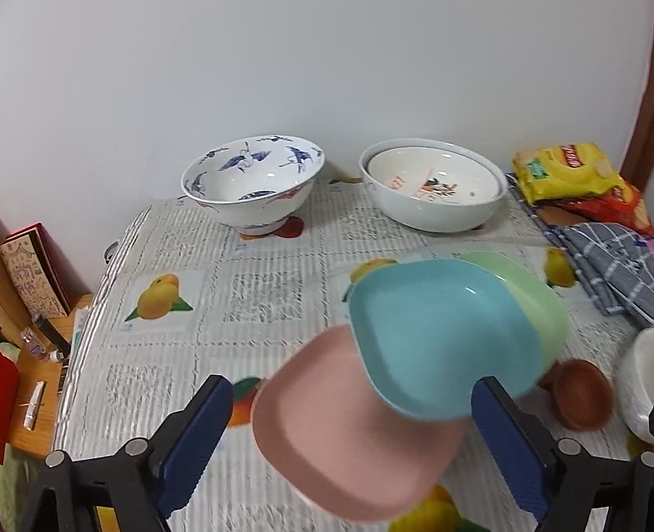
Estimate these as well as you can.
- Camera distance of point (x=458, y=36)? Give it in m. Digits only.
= 0.358
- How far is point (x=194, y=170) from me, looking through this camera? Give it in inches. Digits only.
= 15.5
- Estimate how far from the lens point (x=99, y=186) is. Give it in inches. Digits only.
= 18.3
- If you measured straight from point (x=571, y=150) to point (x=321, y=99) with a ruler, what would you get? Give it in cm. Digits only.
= 40.3
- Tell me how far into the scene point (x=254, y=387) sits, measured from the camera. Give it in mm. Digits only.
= 257
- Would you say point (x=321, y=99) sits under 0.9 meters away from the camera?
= yes
